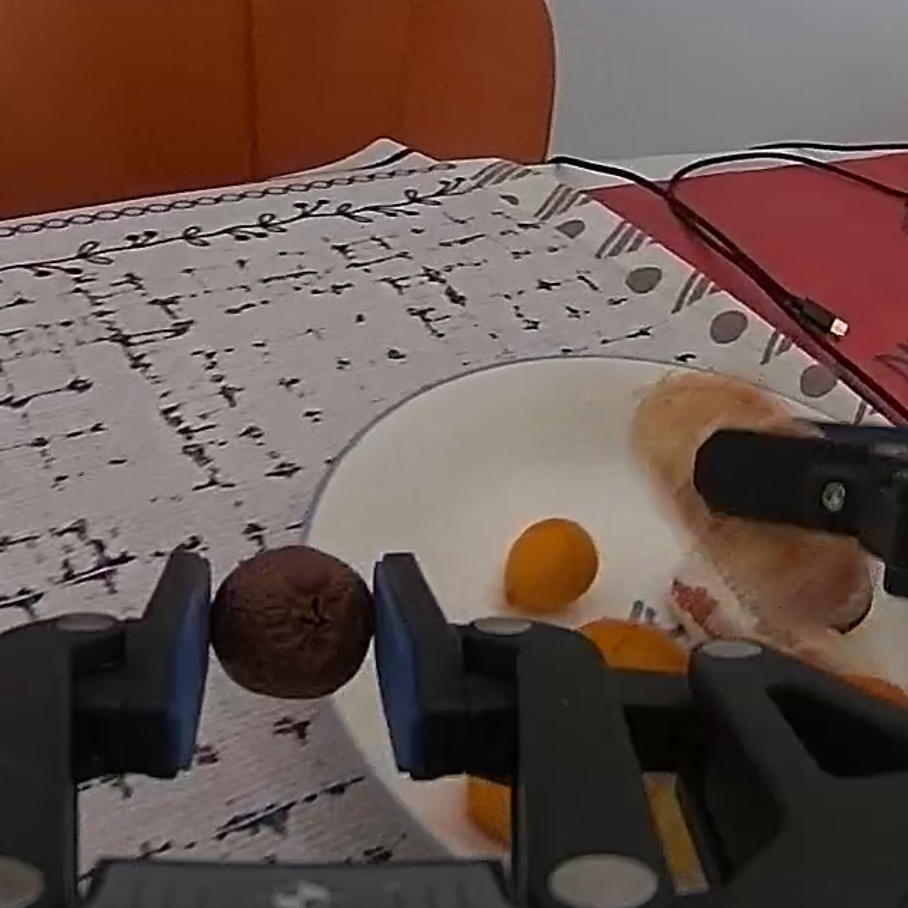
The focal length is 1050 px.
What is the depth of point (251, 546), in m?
0.289
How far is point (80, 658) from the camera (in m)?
0.098
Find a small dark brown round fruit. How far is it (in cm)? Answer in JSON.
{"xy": [289, 625], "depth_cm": 13.0}
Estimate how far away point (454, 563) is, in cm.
27.3
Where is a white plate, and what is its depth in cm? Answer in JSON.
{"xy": [484, 455], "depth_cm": 29.5}
